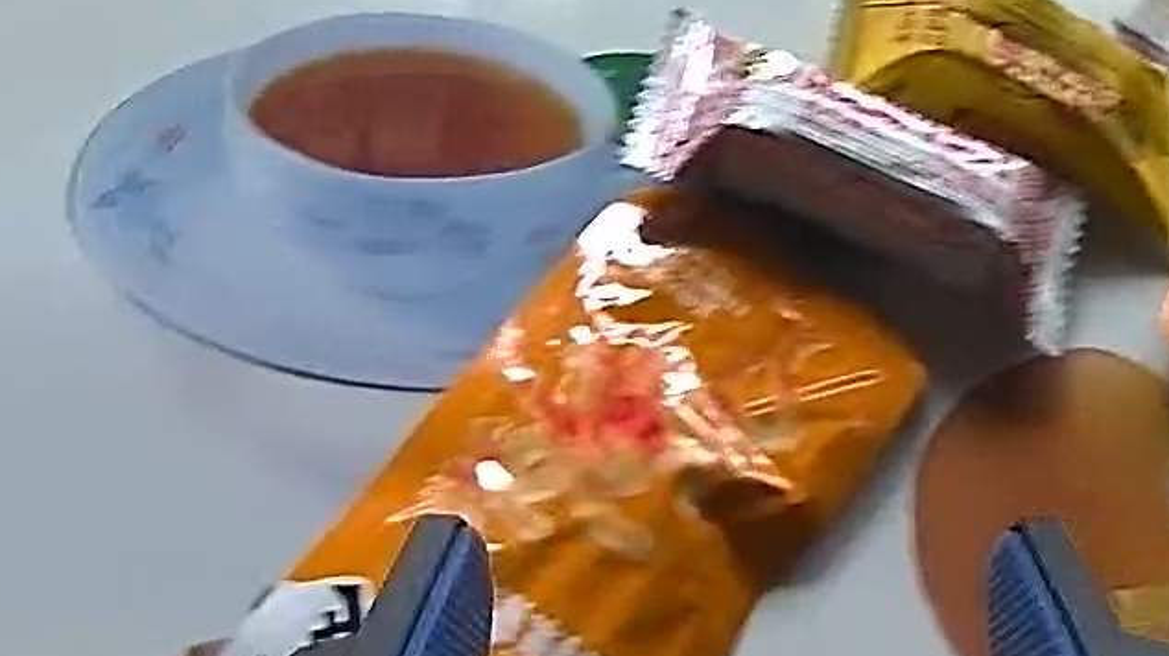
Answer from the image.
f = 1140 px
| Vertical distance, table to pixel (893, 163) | 19 mm |
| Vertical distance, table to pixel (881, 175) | 18 mm |
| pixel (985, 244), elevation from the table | 16 mm |
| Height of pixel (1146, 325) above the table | 0 mm |
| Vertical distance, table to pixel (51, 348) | 0 mm |
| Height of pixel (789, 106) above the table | 18 mm |
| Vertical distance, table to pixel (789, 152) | 16 mm |
